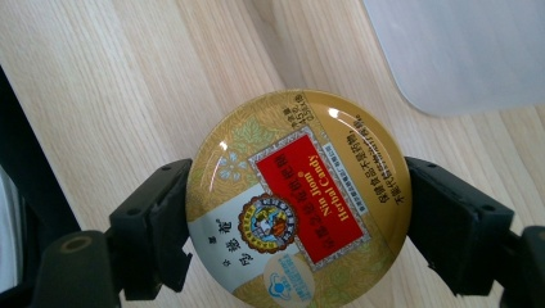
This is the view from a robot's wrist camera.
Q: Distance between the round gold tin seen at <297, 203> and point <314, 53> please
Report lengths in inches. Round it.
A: 3 inches
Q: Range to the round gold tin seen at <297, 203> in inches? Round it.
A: 3 inches
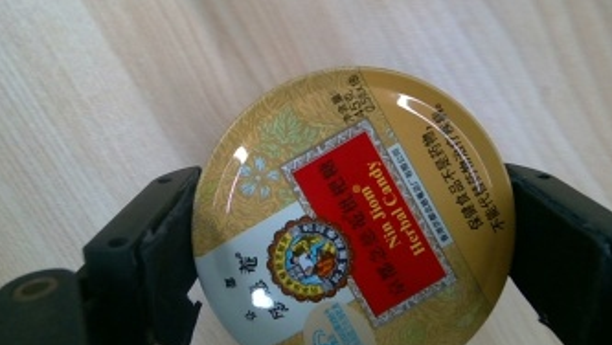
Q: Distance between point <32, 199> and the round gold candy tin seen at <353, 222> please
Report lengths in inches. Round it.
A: 5 inches
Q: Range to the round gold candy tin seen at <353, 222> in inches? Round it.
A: 3 inches
